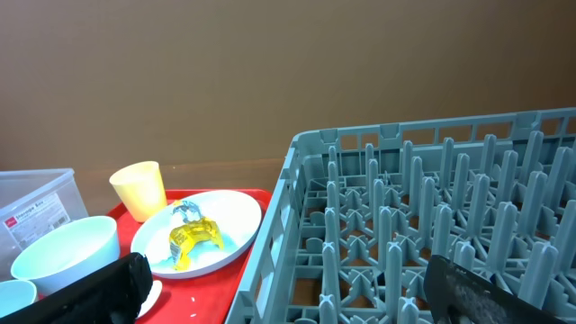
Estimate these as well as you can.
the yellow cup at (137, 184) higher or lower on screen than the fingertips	Higher
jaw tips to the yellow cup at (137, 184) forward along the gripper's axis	31.4 centimetres
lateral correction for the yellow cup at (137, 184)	Left
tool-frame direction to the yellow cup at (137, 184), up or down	Down
